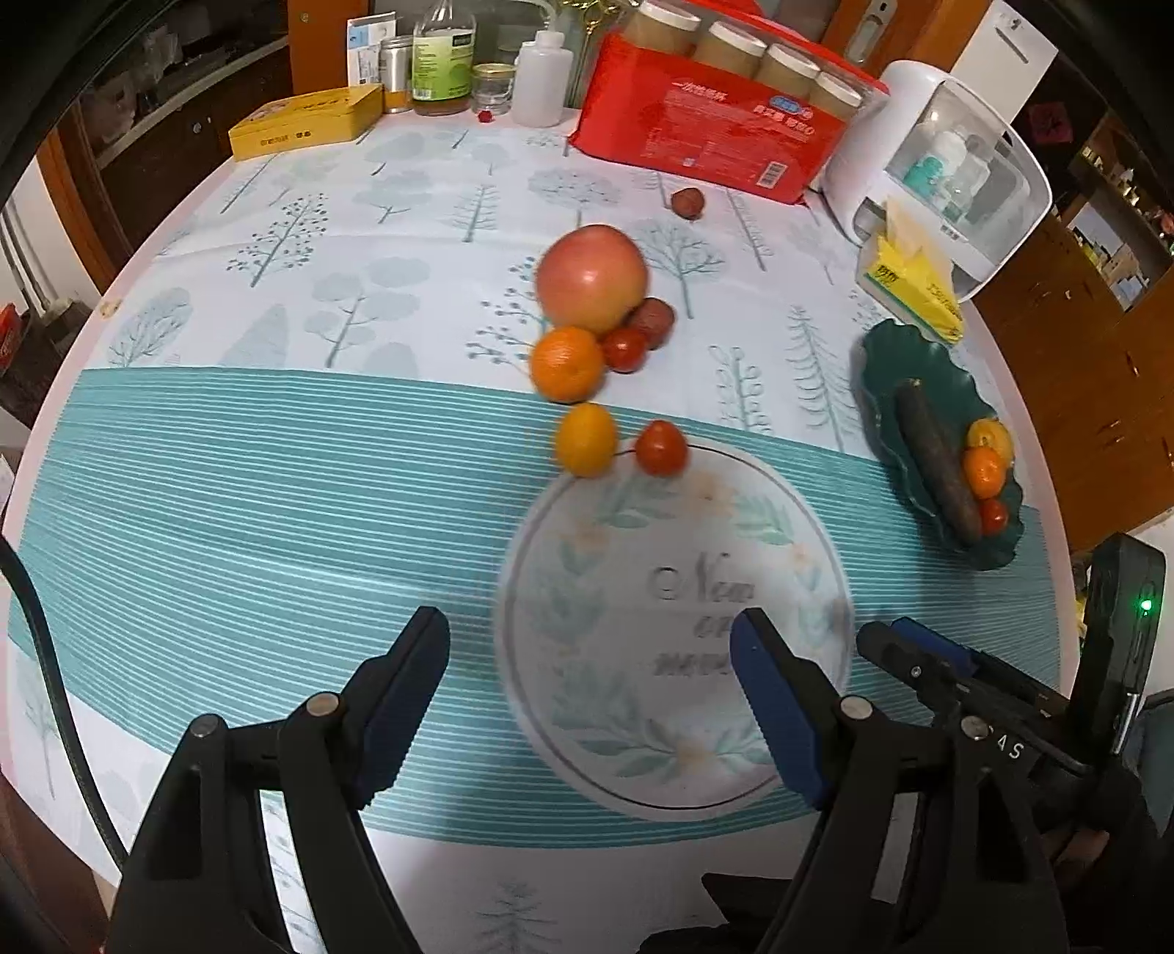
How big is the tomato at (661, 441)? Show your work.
Real span ≈ 2.9 cm
Endpoints: (661, 420), (661, 476)
Span in the image = 476 - 420 = 56 px
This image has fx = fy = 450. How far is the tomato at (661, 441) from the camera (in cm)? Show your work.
Distance = focal length * real span / span in the image = 450 * 2.9 / 56 = 23.3 cm
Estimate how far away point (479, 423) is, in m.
0.232
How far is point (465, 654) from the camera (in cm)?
18.8
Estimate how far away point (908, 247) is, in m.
0.330
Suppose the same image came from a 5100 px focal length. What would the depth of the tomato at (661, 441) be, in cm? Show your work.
Distance = focal length * real span / span in the image = 5100 * 2.9 / 56 = 264.1 cm
